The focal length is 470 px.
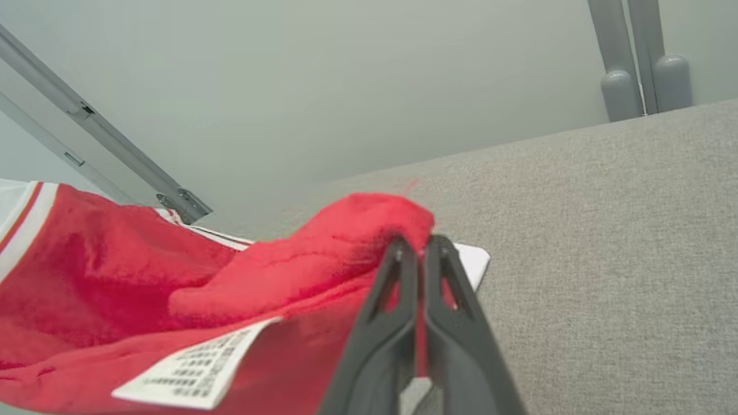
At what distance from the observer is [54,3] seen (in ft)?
2.739

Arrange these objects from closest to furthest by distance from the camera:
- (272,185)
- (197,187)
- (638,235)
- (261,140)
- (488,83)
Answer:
1. (638,235)
2. (488,83)
3. (261,140)
4. (272,185)
5. (197,187)

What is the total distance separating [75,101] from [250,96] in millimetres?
425

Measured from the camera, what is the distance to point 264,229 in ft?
1.767

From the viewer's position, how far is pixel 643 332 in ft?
0.791

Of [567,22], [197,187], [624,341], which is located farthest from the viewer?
[197,187]

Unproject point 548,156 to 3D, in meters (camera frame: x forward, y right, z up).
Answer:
(0.394, 0.154, 0.044)

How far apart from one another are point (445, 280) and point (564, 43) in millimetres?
613

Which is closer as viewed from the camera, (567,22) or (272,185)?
(567,22)

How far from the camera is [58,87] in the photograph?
0.989m

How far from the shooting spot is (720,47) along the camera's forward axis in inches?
21.48

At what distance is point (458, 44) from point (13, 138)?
81.4 cm

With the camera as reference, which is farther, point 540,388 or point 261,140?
point 261,140

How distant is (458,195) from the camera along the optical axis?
406mm

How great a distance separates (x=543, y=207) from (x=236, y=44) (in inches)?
24.31

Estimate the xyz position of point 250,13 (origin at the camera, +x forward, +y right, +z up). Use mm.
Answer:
(730, -178, 295)

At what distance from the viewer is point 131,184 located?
3.504 feet

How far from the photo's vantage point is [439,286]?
0.087 metres

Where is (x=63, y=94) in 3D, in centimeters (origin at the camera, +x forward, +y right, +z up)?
(99.6, -62.4, 23.1)

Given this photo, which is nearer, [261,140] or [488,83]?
[488,83]

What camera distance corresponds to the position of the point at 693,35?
0.547m

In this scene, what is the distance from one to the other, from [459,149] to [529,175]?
1.392 feet

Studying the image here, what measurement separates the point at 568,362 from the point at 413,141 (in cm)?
60.4
